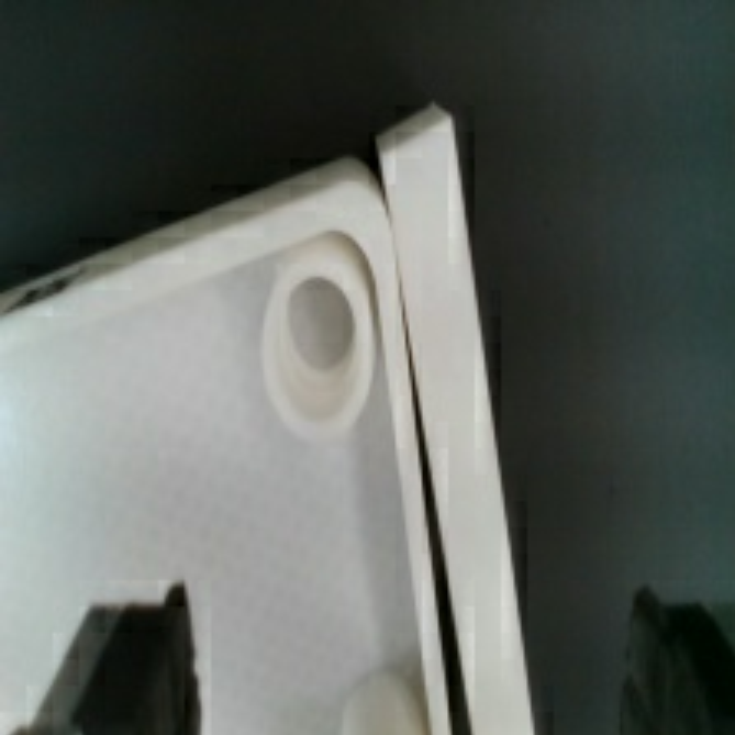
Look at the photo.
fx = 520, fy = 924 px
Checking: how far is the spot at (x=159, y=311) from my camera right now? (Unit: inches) Approximately 7.0 in.
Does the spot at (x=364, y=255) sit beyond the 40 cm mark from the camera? no
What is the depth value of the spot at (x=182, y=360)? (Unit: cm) That's 18.1 cm.
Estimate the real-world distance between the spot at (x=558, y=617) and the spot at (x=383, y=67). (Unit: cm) Straight line: 13.9 cm.
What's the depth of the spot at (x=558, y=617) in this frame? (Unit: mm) It's 209 mm away.
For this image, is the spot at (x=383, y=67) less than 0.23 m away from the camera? yes
